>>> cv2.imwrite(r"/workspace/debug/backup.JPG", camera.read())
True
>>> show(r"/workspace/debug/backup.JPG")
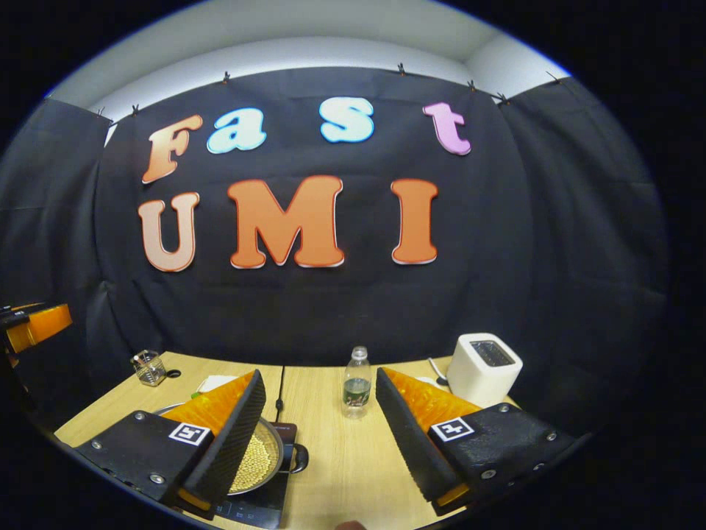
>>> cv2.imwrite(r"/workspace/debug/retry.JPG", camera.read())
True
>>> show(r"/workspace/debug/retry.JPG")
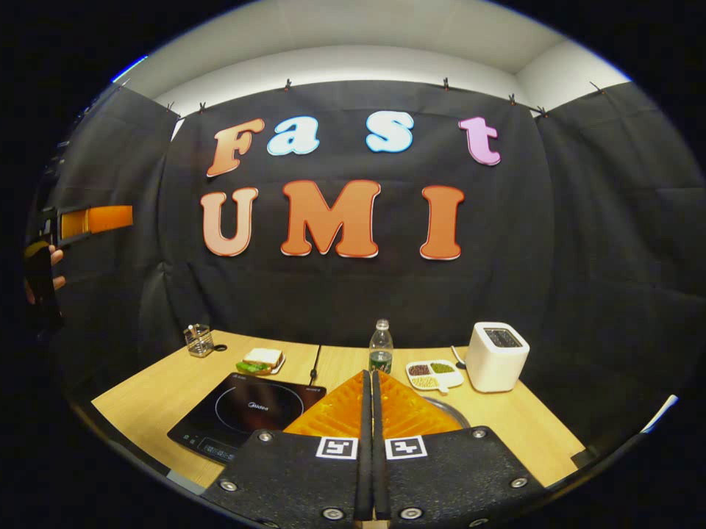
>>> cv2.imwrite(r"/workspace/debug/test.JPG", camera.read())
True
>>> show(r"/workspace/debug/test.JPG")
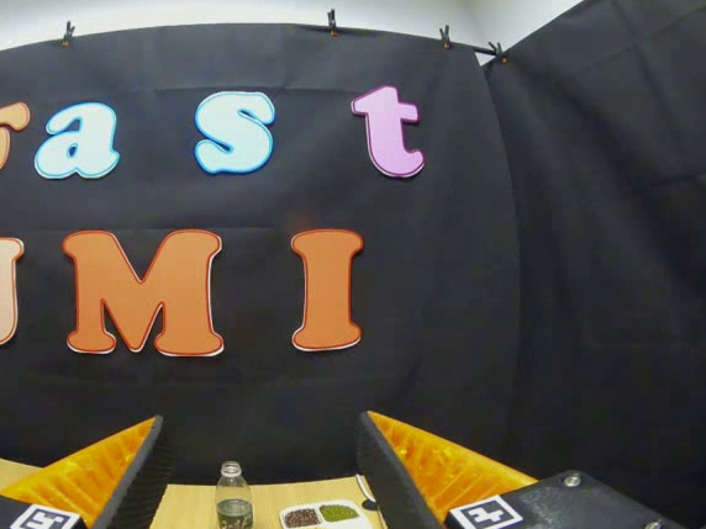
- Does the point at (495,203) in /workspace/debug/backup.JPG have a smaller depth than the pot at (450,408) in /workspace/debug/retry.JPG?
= Nope
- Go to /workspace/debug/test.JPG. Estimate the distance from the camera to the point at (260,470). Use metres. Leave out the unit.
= 0.802
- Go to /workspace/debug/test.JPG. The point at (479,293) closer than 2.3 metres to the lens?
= Yep
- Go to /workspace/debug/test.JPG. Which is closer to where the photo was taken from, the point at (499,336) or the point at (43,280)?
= point at (43,280)
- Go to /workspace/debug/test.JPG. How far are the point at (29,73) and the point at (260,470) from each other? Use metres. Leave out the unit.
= 1.323
